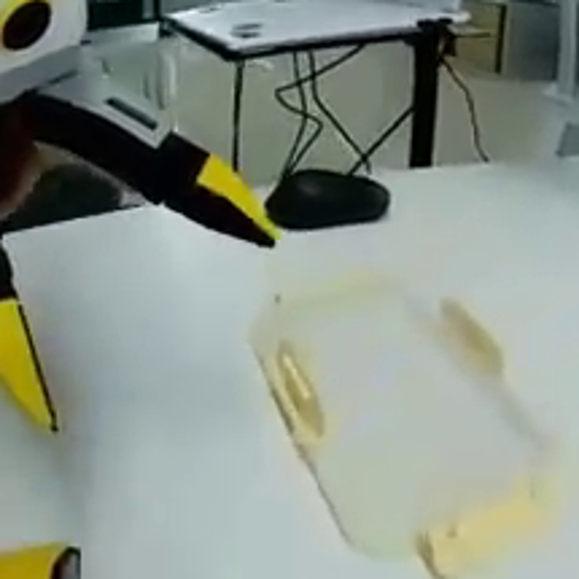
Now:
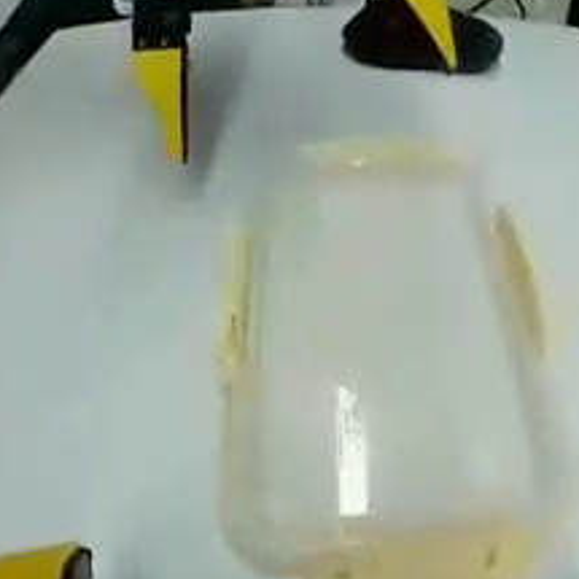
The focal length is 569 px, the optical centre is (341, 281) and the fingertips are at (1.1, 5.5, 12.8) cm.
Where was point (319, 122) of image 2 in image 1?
[276, 275]
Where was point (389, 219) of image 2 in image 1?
[362, 329]
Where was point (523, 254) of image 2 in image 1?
[475, 323]
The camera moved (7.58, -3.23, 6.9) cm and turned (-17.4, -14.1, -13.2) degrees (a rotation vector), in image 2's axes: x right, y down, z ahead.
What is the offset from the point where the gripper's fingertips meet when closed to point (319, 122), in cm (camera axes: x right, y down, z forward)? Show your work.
Same point in image 1: (276, 275)
Lens distortion: small
Without the rotation = (276, 275) rotated by (17.4, 14.1, 13.2) degrees = (441, 97)
Shift in x = 441 - 319 = 122 px
Pixels from centre = 441 - 341 = 100 px
Depth = (focal length * move right - pixels from centre * move ahead) / shift = (569 * 7.58 - 100 * 6.9) / 122 = (4313.02 - 690) / 122 = 3623.02 / 122 = 29.7 cm
Right of the camera: about -1.2 cm
Down from the camera: about -8.5 cm
From the fingertips = (right, down, depth) - fingertips = (-1.2, -8.5, 29.7) - (1.1, 5.5, 12.8) = (-2.3, -14.0, 16.9) cm
Would closing now pinch that exact spot? no
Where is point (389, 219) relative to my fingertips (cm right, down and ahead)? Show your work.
Same point in image 1: (362, 329)
Lens distortion: small
Without the rotation = (362, 329) rotated by (17.4, 14.1, 13.2) degrees = (516, 174)
Shift in x = 516 - 389 = 127 px
Pixels from centre = 516 - 341 = 175 px
Depth = (focal length * move right - pixels from centre * move ahead) / shift = (569 * 7.58 - 175 * 6.9) / 127 = (4313.02 - 1207.5) / 127 = 3105.52 / 127 = 24.5 cm
Right of the camera = (x - centre x) * depth / focal length = (389 - 341) * 24.5 / 569 = 2.1 cm
Down from the camera = (y - centre y) * depth / focal length = (219 - 281) * 24.5 / 569 = -2.7 cm
From the fingertips = (right, down, depth) - fingertips = (2.1, -2.7, 24.5) - (1.1, 5.5, 12.8) = (1.0, -8.2, 11.7) cm
Would closing now pinch that exact spot? no
